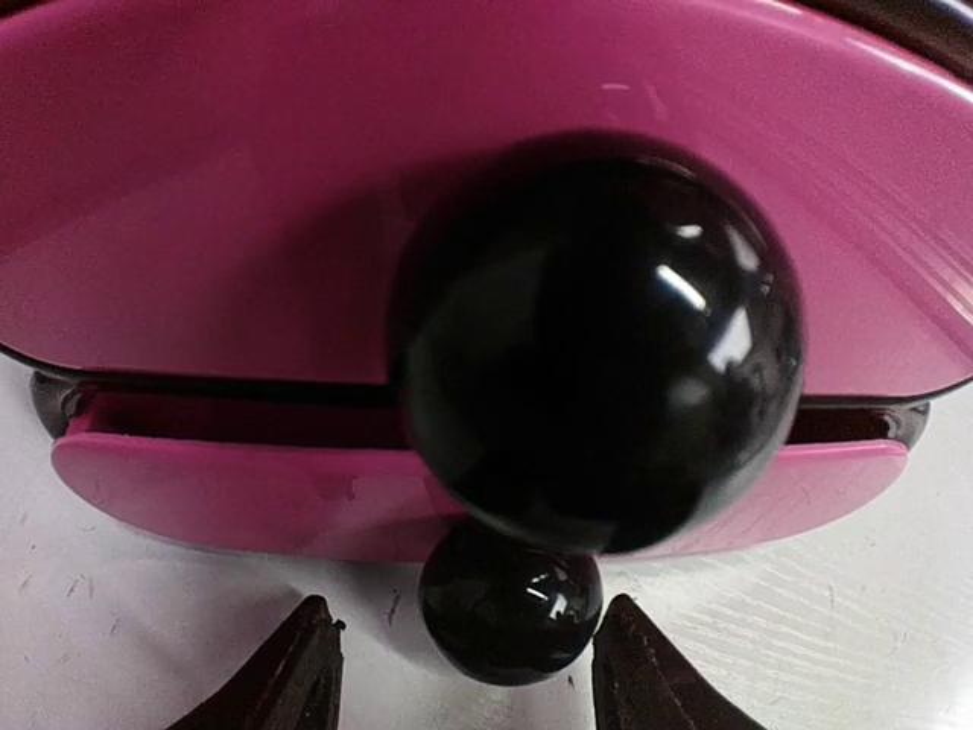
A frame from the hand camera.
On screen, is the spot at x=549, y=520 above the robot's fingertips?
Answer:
Yes
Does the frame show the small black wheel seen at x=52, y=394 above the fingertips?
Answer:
Yes
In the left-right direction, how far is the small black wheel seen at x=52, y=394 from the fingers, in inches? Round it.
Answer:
Left by 3 in
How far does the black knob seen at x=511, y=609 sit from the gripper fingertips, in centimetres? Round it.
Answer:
3 cm
